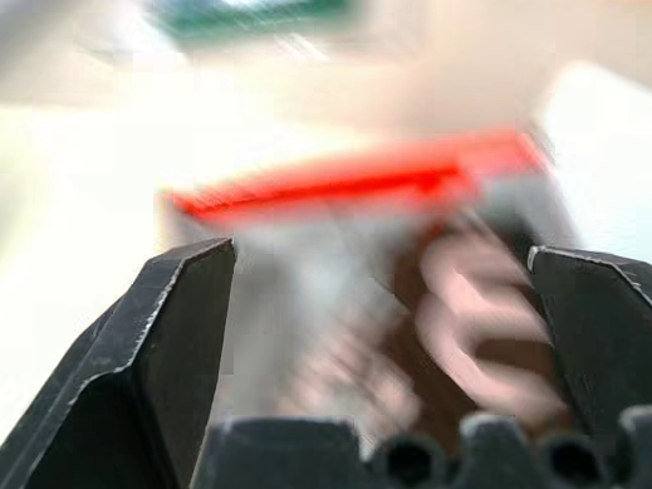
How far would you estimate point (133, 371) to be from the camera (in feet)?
0.192

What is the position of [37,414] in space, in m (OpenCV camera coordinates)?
(-0.032, 0.019, 0.056)

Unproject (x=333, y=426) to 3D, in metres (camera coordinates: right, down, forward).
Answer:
(0.001, 0.021, 0.057)

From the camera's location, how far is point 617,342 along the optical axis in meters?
0.072

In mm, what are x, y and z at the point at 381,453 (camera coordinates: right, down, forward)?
(6, 23, 56)

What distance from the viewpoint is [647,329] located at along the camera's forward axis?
0.065 meters

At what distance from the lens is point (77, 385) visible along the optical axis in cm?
5.7

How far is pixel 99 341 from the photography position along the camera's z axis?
62mm

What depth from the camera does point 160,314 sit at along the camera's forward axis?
6.6 centimetres

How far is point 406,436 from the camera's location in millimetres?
56

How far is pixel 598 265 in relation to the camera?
0.252 ft

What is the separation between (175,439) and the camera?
66 mm
